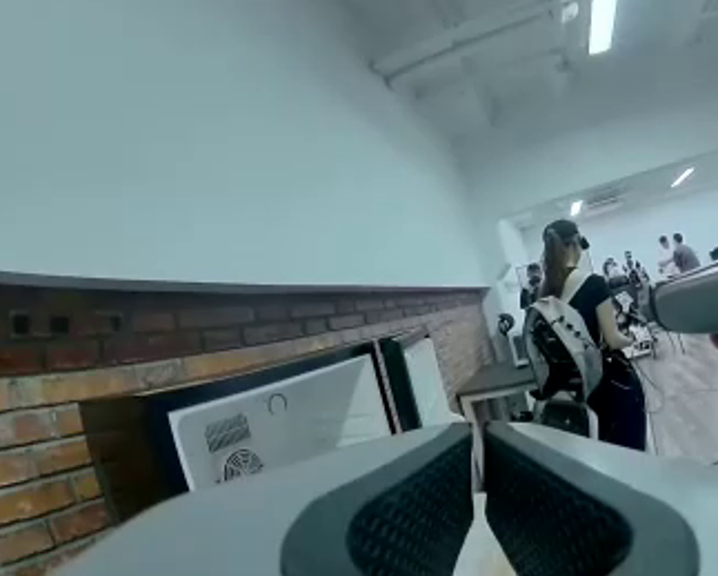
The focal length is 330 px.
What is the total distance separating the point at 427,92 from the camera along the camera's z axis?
2426 millimetres

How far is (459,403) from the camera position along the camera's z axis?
2.085 meters

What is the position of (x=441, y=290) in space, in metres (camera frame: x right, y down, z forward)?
(0.508, 0.017, 2.076)

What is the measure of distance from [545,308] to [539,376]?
0.377 meters

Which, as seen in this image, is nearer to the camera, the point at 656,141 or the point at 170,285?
the point at 170,285

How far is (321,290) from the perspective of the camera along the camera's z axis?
1.105m

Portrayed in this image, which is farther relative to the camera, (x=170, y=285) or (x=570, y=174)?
(x=570, y=174)

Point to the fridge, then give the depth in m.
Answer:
(267, 416), 0.666 m

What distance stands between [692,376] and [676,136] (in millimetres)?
2370

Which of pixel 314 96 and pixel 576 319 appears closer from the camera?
pixel 576 319

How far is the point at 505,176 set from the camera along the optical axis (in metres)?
2.992

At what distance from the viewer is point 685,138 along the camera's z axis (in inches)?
77.33

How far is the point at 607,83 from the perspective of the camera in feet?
7.558

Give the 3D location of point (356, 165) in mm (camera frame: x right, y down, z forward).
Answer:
(-25, -517, 1413)

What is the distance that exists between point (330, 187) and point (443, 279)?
1066mm

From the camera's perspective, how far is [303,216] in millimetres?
1059

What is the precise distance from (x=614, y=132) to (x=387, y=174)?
8.155 feet

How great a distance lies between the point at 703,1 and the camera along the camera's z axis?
1.181 m
